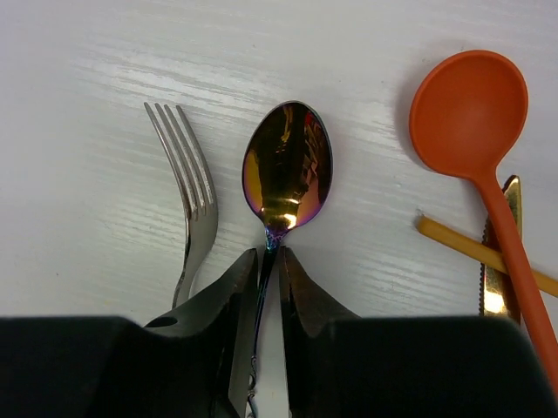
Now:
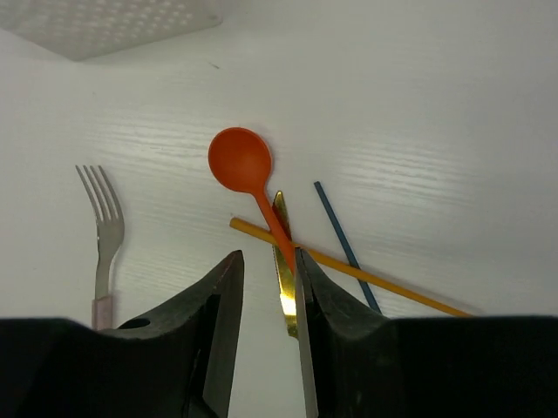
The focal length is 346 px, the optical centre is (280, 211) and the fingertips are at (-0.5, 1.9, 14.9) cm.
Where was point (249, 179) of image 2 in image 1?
[471, 154]
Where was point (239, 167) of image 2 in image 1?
[459, 131]
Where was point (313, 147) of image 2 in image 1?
out of view
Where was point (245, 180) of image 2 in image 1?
[463, 155]
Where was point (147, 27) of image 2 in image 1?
out of view
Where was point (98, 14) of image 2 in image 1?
out of view
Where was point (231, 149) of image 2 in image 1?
[457, 95]
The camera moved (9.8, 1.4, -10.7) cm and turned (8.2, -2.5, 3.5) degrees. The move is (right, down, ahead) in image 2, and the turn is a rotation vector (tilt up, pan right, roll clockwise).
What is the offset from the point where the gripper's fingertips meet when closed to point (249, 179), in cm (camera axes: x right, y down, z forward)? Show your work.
In image 1: (471, 154)
Lens distortion: small
Without the rotation = (471, 154) rotated by (-8.2, 2.5, -3.5) degrees = (486, 191)
Disparity in x = 486 − 249 = 237 px
Pixels from centre = 486 − 280 = 206 px
Depth = (focal length × move right − pixels from centre × move ahead) / disparity = (346 × 9.8 − 206 × (-10.7)) / 237 = (3390.8 − (-2204.2)) / 237 = 5595 / 237 = 23.6 cm
Right of the camera = (x − centre x) × depth / focal length = (249 − 280) × 23.6 / 346 = -2.1 cm
Down from the camera = (y − centre y) × depth / focal length = (179 − 211) × 23.6 / 346 = -2.2 cm
Offset = (right, down, depth) − fingertips = (-2.1, -2.2, 23.6) − (-0.5, 1.9, 14.9) = (-1.6, -4.1, 8.7) cm
Would the fingertips close on that exact spot? no
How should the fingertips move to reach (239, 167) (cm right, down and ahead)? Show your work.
In image 1: (459, 131)
Lens distortion: small
Without the rotation = (459, 131) rotated by (-8.2, 2.5, -3.5) degrees = (470, 169)
Disparity in x = 470 − 239 = 231 px
Pixels from centre = 470 − 280 = 190 px
Depth = (focal length × move right − pixels from centre × move ahead) / disparity = (346 × 9.8 − 190 × (-10.7)) / 231 = (3390.8 − (-2033)) / 231 = 5423.8 / 231 = 23.5 cm
Right of the camera = (x − centre x) × depth / focal length = (239 − 280) × 23.5 / 346 = -2.8 cm
Down from the camera = (y − centre y) × depth / focal length = (167 − 211) × 23.5 / 346 = -3.0 cm
Offset = (right, down, depth) − fingertips = (-2.8, -3.0, 23.5) − (-0.5, 1.9, 14.9) = (-2.3, -4.9, 8.6) cm
Would the fingertips close on that exact spot? no
